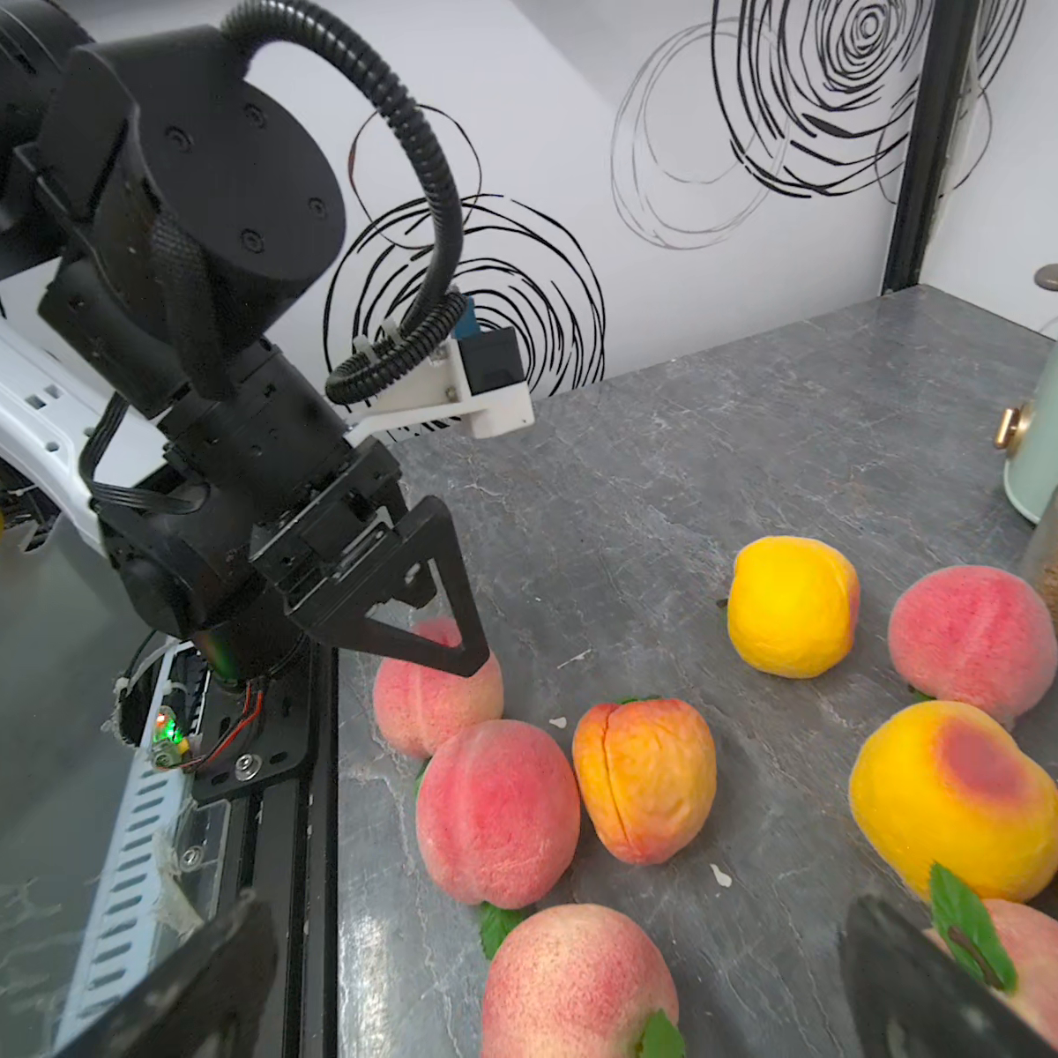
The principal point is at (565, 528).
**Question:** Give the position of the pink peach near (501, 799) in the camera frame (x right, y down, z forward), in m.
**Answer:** (-0.024, 0.110, 0.256)

